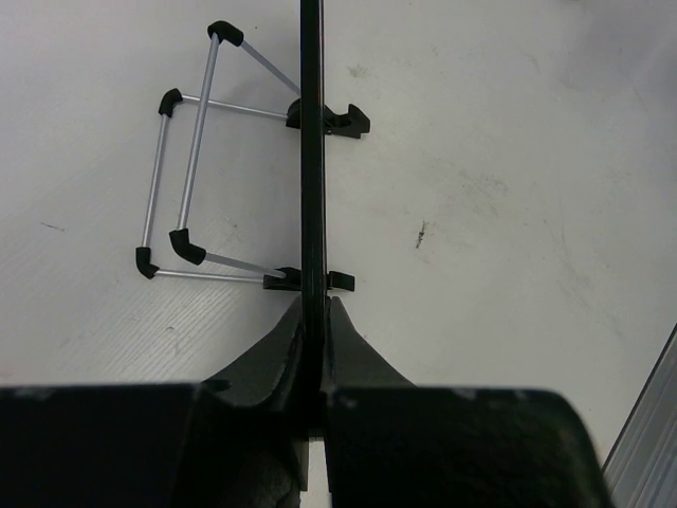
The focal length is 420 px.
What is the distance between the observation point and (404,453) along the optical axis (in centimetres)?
3.1

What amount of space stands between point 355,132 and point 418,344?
0.650 feet

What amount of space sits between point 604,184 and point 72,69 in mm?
534

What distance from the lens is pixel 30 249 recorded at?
0.303 meters

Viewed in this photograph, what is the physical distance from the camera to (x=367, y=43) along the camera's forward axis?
0.409 m

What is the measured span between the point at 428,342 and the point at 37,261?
12.61 inches

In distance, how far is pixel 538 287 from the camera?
1.364 ft

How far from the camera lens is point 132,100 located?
339mm

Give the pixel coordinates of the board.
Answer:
(310, 148)

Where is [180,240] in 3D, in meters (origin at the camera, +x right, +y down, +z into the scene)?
(-0.088, -0.010, 0.235)

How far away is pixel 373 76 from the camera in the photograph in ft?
1.327

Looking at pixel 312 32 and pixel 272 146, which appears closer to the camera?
pixel 312 32

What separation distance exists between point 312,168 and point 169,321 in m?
0.253

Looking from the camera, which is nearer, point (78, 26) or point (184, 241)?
point (184, 241)

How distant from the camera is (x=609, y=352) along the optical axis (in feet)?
1.398

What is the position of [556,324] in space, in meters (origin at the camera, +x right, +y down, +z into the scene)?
(0.222, 0.066, 0.415)

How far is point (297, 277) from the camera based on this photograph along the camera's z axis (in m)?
0.327

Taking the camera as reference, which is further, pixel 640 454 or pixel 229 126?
pixel 640 454
